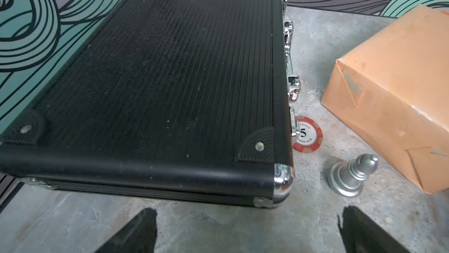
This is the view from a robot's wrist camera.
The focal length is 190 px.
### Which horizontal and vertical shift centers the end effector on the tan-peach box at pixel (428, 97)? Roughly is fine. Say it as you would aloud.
Six inches right; one inch up

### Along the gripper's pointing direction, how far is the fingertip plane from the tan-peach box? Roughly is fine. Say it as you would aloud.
Three inches

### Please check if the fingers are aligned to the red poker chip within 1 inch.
No

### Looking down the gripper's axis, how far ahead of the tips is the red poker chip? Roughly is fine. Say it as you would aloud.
Four inches

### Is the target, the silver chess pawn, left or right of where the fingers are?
Right

